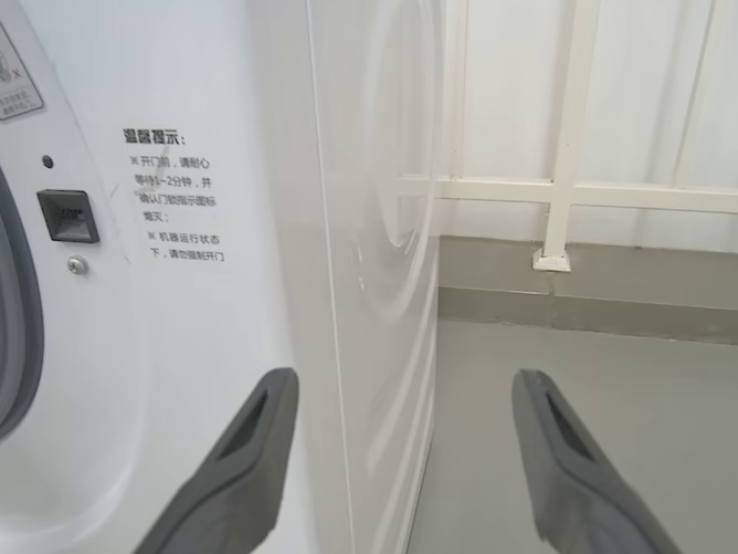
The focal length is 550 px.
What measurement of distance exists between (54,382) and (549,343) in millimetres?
914

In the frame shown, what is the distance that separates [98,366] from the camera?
27.6cm

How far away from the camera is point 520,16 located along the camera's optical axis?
3.703ft

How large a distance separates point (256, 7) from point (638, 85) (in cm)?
116.9

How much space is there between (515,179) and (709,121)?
405 mm

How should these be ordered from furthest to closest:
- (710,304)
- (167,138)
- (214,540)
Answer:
(710,304)
(167,138)
(214,540)

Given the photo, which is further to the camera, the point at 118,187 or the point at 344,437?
the point at 344,437

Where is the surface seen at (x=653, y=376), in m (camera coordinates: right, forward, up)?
(0.505, 0.932, -0.176)

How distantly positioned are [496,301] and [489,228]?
0.862 feet

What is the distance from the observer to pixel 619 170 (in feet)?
3.966

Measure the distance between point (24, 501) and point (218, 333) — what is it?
24.0cm

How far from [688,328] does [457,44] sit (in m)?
0.717

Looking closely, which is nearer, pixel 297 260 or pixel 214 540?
pixel 214 540

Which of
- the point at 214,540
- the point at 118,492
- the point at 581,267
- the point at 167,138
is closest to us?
the point at 214,540

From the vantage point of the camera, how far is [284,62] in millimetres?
200

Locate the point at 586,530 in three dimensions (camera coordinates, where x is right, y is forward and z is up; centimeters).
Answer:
(3.0, 7.1, -3.5)

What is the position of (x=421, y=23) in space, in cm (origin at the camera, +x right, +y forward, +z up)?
(4.1, 44.3, 19.4)

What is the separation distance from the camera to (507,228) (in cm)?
130.0

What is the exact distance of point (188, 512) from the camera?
0.073 m

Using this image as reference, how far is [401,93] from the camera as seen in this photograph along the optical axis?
38.7cm

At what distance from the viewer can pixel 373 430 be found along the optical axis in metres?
0.378

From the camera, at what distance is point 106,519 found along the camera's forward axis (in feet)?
0.978

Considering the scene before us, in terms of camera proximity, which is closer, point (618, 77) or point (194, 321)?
point (194, 321)
